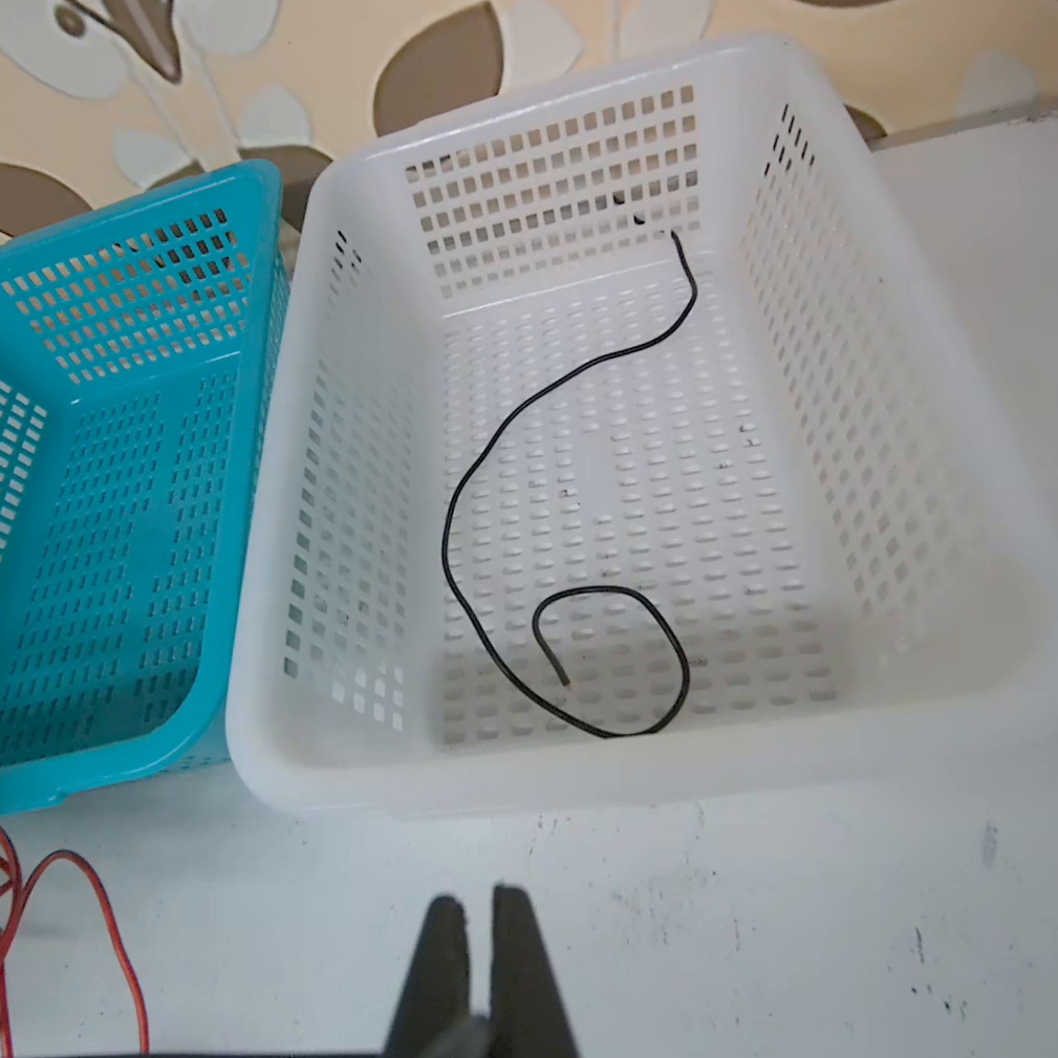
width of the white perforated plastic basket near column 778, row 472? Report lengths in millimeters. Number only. 261
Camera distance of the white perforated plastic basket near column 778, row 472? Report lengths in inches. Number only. 13.5
